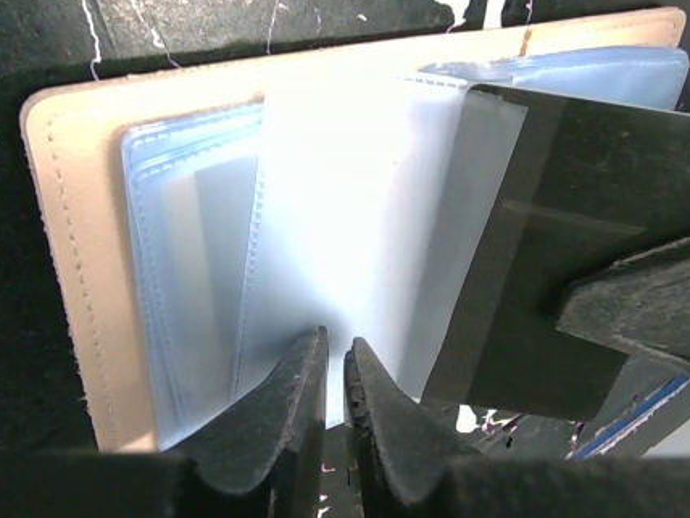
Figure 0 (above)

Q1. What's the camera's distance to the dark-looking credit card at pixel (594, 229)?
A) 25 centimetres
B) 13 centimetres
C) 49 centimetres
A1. B

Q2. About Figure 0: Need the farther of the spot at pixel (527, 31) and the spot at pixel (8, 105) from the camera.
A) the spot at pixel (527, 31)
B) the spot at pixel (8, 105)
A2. A

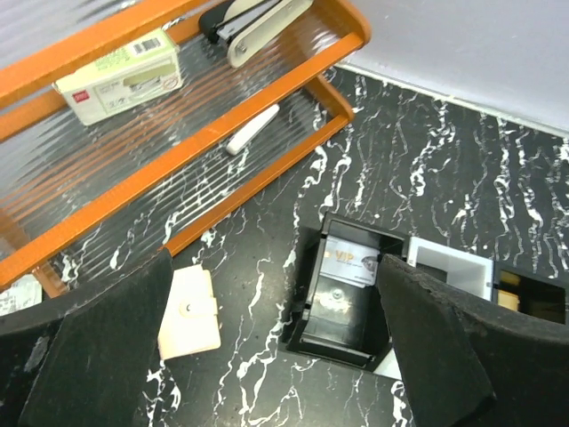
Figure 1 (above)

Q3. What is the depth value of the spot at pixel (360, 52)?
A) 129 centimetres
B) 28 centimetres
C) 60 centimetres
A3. C

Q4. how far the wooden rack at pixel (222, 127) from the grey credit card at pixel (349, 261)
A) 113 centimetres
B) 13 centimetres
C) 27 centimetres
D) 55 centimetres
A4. C

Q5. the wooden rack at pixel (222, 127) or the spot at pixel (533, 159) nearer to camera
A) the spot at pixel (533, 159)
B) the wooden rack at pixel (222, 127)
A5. B

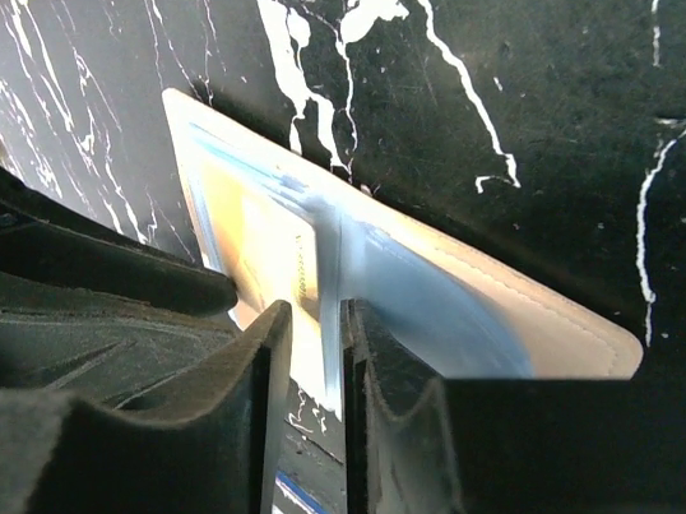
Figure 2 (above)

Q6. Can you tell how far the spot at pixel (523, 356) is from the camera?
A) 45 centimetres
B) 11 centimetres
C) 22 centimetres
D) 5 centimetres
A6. B

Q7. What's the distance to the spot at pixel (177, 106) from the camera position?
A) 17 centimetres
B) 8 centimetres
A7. A

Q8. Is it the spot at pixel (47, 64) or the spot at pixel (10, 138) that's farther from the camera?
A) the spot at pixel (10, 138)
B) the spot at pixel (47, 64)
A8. A

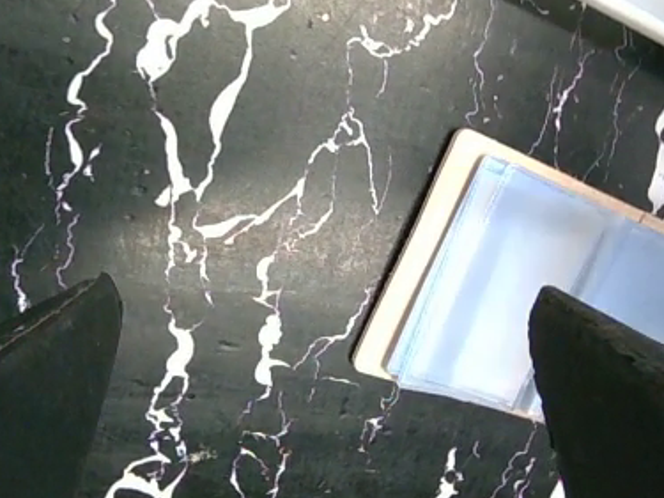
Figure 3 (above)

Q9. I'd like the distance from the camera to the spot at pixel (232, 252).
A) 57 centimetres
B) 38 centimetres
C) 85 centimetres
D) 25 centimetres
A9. D

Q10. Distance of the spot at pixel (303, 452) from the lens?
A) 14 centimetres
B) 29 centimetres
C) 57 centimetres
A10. B

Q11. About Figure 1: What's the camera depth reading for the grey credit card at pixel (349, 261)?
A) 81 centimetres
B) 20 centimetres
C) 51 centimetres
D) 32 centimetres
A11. C

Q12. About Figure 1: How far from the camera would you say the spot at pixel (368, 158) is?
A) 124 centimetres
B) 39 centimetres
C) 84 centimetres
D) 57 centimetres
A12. D

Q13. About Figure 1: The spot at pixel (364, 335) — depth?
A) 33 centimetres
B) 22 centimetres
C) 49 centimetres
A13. C

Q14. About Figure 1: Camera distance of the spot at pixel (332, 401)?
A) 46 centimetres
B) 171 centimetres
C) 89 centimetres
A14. A

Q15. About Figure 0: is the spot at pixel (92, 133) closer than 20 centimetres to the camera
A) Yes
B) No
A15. A

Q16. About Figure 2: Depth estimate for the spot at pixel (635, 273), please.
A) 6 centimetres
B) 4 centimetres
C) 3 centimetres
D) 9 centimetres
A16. D

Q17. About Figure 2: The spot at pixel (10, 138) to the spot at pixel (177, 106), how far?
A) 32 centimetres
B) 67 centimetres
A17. A

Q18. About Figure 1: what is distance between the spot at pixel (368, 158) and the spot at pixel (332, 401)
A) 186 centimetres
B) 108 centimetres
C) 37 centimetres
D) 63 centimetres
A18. C

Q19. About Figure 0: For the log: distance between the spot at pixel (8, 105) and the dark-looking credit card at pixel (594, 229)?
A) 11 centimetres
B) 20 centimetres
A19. A

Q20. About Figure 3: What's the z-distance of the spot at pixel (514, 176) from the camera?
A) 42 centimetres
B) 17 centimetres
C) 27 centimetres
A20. C

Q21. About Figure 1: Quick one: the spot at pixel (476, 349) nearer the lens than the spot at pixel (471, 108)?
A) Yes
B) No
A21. A

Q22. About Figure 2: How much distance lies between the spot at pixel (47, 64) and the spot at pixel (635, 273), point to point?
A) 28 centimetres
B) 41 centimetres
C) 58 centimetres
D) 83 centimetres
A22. A

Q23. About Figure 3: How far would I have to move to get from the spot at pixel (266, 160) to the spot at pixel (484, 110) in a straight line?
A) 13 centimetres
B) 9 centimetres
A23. B

